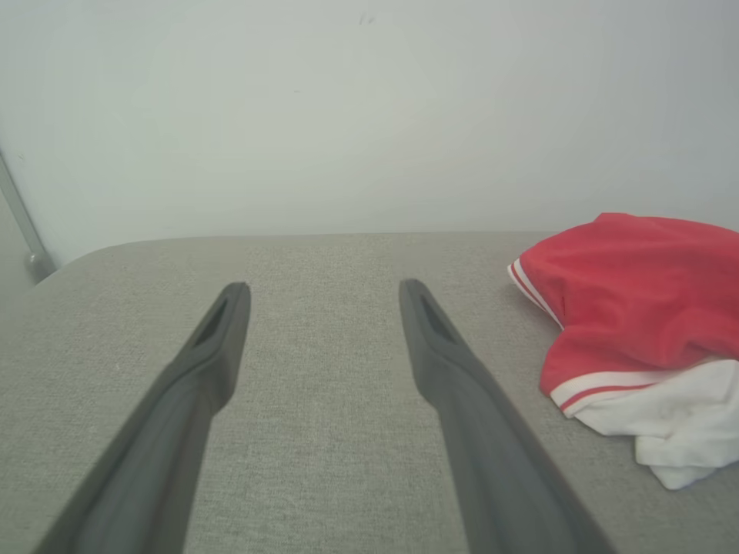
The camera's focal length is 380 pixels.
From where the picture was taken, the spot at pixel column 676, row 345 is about 233 mm away.
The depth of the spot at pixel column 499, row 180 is 645 mm.
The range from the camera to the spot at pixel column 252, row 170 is 628 mm.
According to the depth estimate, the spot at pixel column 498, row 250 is 438 mm from the camera.
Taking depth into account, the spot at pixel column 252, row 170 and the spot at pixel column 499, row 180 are 421 mm apart.
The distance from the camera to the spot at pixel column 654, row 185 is 656 mm.
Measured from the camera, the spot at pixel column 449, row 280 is 375 mm away.
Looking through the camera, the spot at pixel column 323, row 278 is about 379 mm away.
